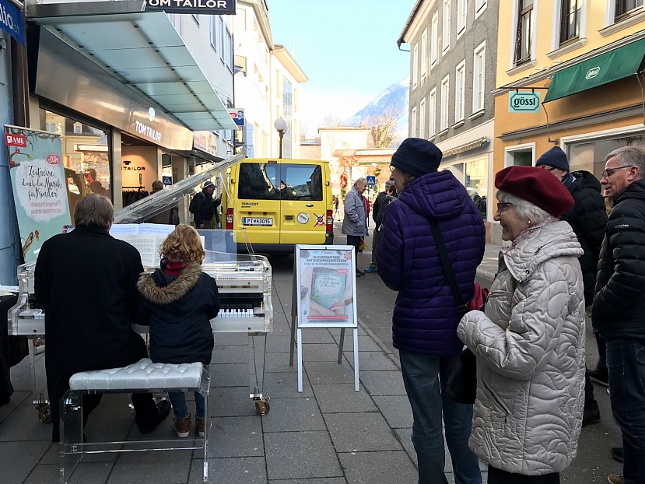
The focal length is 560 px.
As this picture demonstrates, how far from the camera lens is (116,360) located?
3.31 metres

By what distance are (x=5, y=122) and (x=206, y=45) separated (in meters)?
12.8

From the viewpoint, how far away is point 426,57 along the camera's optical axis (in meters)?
27.5

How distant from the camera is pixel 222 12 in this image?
22.7ft

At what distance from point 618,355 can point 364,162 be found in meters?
25.2

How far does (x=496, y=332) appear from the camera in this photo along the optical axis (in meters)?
2.00

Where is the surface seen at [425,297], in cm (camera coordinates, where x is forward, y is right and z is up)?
(258, 47, -26)

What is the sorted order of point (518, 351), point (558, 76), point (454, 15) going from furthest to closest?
point (454, 15) → point (558, 76) → point (518, 351)

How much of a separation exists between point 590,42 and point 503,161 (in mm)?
4725

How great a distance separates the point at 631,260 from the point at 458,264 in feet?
2.89

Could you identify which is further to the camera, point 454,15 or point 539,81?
point 454,15

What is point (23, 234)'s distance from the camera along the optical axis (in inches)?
241

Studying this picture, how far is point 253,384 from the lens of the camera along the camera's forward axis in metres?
4.65

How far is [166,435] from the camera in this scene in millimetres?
3720

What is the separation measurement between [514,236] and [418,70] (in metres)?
29.8

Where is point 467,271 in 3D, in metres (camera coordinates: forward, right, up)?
(2.59, 0.67, -0.14)

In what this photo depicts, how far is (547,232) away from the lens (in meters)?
2.02

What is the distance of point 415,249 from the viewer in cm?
255

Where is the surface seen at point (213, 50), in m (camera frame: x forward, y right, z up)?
(19.41, -3.75, 6.60)

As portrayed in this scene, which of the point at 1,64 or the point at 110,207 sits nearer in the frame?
the point at 110,207

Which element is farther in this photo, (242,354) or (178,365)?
(242,354)

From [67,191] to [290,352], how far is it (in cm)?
407

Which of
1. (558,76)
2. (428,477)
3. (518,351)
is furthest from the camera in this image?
(558,76)
